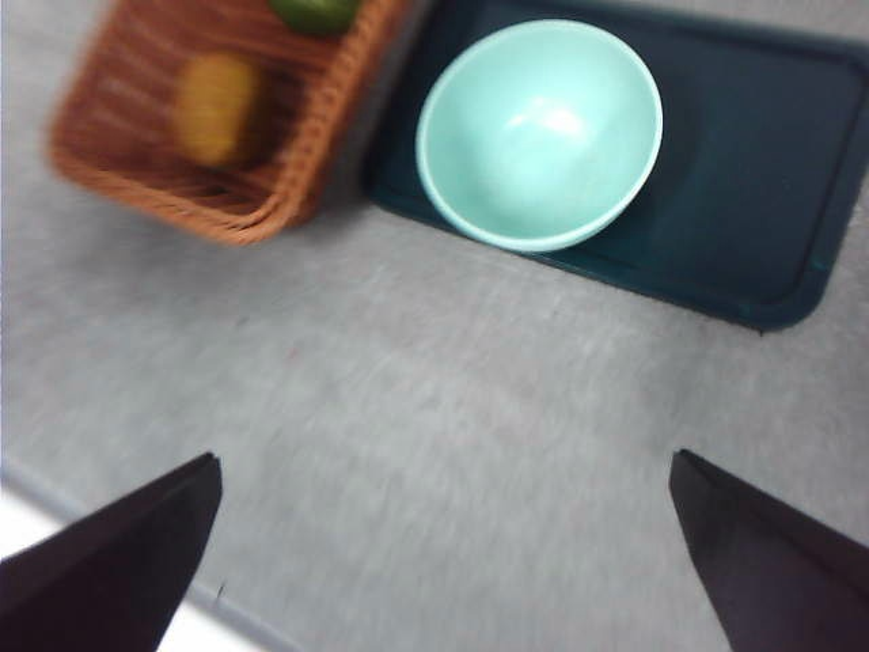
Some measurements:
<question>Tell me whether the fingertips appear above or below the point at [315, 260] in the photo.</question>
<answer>below</answer>
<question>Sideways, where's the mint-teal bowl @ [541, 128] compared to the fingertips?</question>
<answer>right 55 mm</answer>
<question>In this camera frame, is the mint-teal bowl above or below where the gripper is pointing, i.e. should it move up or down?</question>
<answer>up</answer>
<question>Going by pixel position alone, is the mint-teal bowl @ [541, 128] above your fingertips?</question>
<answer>yes</answer>
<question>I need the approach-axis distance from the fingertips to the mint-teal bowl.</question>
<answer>about 266 mm</answer>
